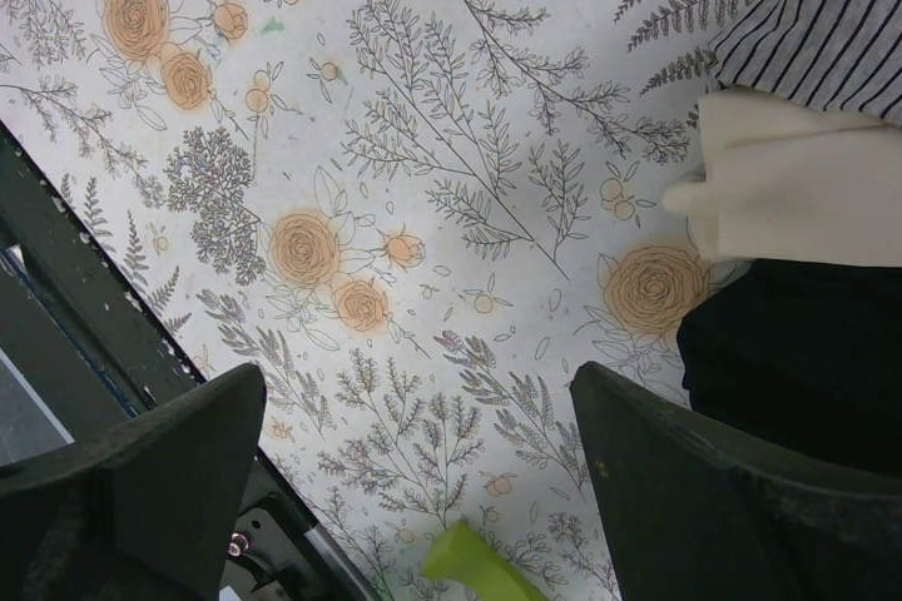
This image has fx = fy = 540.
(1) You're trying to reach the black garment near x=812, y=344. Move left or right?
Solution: right
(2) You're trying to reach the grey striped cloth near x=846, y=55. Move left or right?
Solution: right
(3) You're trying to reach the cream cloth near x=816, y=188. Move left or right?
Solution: right
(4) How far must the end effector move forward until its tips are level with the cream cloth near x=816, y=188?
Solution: 5.8 cm
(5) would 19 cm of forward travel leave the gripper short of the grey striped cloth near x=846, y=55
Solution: no
